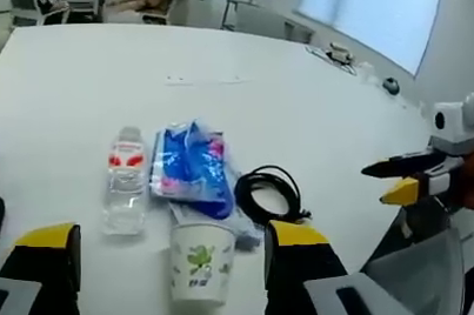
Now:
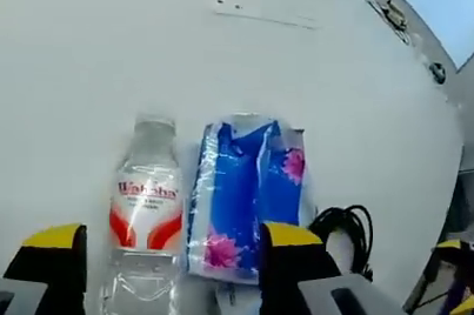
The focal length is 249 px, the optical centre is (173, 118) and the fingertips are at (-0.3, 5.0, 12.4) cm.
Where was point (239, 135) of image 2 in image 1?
[175, 134]
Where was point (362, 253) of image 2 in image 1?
[295, 199]
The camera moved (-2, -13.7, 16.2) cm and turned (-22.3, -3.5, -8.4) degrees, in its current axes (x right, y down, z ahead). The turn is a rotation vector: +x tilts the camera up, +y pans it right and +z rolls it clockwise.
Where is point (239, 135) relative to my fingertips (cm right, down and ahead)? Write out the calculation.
Same point in image 1: (175, 134)
Lens distortion: small
Corrected for the turn = (175, 134) rotated by (22.3, 3.5, 8.4) degrees = (196, 36)
Parallax in y = 36 - 135 = -99 px
Pixels from centre = 36 - 118 = -82 px
Depth = (focal length * move down - pixels from centre * move ahead) / parallax = (249 * (-13.7) - (-82) * 16.2) / (-99) = (-3411.3 - (-1328.4)) / (-99) = -2082.9 / (-99) = 21.0 cm
Right of the camera = (x - centre x) * depth / focal length = (239 - 173) * 21.0 / 249 = 5.6 cm
Down from the camera = (y - centre y) * depth / focal length = (135 - 118) * 21.0 / 249 = 1.4 cm
Offset = (right, down, depth) - fingertips = (5.6, 1.4, 21.0) - (-0.3, 5.0, 12.4) = (5.9, -3.6, 8.6) cm
Would closing now pinch that exact spot? no
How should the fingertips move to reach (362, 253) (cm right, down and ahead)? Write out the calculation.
Same point in image 1: (295, 199)
Lens distortion: too large to triangulate
Depth: about 19.1 cm
Right of the camera: about 21.8 cm
Down from the camera: about 15.5 cm
Offset = (right, down, depth) - fingertips = (21.8, 15.5, 19.1) - (-0.3, 5.0, 12.4) = (22.1, 10.5, 6.7) cm
Would closing now pinch that exact spot? no
